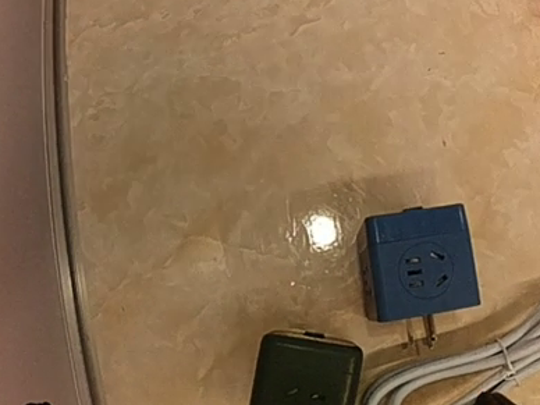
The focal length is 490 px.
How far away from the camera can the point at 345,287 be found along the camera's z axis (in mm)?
316

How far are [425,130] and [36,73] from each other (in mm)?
343

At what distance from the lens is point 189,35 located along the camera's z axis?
1.212 feet

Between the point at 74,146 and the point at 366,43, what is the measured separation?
237 millimetres

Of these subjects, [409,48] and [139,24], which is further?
[139,24]

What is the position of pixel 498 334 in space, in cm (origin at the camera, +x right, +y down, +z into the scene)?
(15.4, 8.9, 29.9)

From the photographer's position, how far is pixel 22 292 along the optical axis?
1.065 ft

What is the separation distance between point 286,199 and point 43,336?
209 mm

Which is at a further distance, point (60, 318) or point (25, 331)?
point (60, 318)

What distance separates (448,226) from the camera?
0.26 meters

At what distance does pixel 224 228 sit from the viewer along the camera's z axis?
33.2cm

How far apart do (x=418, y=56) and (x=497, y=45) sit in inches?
2.70

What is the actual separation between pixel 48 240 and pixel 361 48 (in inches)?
11.51

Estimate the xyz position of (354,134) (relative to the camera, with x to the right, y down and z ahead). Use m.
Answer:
(0.059, -0.047, 0.339)

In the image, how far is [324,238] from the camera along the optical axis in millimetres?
325

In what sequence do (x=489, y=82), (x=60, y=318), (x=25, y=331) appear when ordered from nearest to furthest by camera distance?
(x=25, y=331) → (x=489, y=82) → (x=60, y=318)

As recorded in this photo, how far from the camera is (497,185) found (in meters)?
0.32

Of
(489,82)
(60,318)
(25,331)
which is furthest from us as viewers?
(60,318)

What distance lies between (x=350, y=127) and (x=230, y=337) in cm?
16.5

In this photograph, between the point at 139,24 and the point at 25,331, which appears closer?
the point at 25,331

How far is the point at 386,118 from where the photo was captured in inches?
13.36

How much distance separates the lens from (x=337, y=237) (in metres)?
0.32

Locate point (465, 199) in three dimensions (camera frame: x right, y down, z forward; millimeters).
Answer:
(135, -1, 321)
